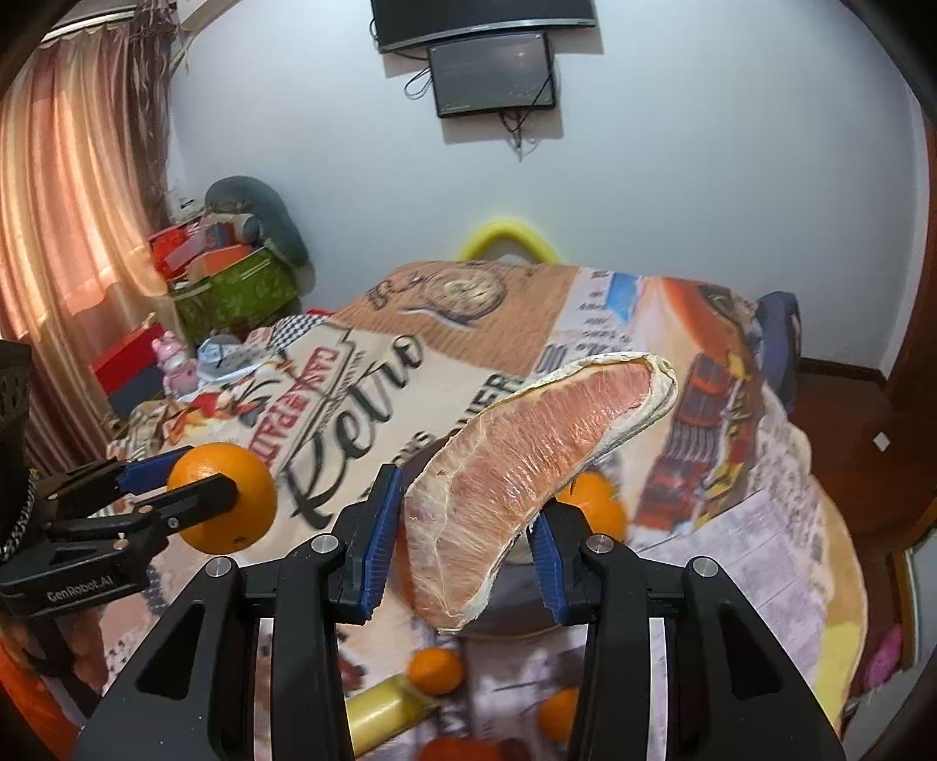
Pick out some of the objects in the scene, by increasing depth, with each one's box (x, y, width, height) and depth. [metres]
1. dark round bowl: [401, 436, 155, 202], 0.209 m
2. pink toy figurine: [151, 331, 47, 66], 0.759 m
3. red box: [148, 226, 41, 50], 1.145 m
4. green storage box: [173, 248, 125, 97], 1.278 m

